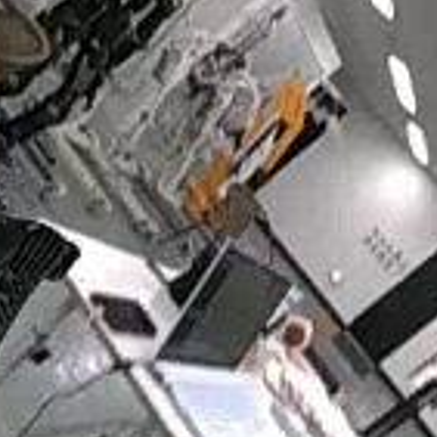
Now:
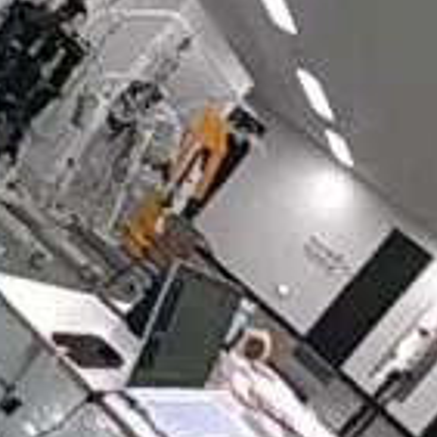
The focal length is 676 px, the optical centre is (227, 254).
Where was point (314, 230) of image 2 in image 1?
[378, 222]
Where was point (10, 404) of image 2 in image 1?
[39, 353]
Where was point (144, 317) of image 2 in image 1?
[186, 290]
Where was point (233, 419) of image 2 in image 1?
[260, 408]
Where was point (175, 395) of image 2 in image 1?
[204, 374]
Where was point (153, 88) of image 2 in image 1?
[237, 54]
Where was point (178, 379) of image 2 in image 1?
[210, 358]
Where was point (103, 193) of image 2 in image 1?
[173, 151]
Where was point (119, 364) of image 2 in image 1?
[152, 335]
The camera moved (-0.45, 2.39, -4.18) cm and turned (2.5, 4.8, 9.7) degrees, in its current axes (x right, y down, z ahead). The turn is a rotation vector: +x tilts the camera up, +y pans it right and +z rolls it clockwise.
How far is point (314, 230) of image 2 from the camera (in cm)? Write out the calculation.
In image 1: (378, 222)
Lens distortion: small
Without the rotation = (378, 222) rotated by (-2.5, -4.8, -9.7) degrees = (315, 232)
Disparity in y = 232 − 230 = 2 px, too small to triangulate
Depth by eye ≈ 852.6 cm
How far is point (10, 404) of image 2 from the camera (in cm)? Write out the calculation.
In image 1: (39, 353)
Lens distortion: small
Without the rotation = (39, 353) rotated by (-2.5, -4.8, -9.7) degrees = (-2, 423)
Disparity in y = 423 − 404 = 19 px
Pixels from centre = 423 − 254 = 169 px
Depth = (focal length × move down − pixels from centre × move ahead) ÷ disparity = (676 × 2.39 − 169 × (-4.18)) ÷ 19 = (1615.64 − (-706.42)) ÷ 19 = 2322.06 ÷ 19 = 122.2 cm
